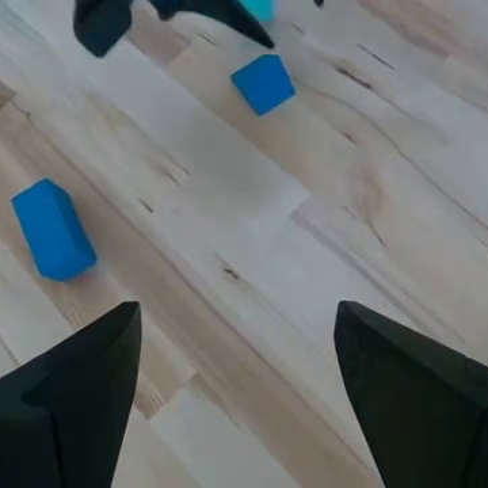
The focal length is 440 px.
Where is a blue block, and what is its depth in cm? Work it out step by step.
Pixel: (63, 251)
Edge pixels: (32, 185), (73, 277)
Size in pixels = sqrt((73 - 32)^2 + (277 - 185)^2) = 101 px
Actual size: about 6.7 cm
Depth = focal length * actual size / size in pixels = 440 * 6.7 / 101 = 29.2 cm
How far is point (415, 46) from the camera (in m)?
0.294
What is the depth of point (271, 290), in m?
0.276
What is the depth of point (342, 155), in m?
0.287
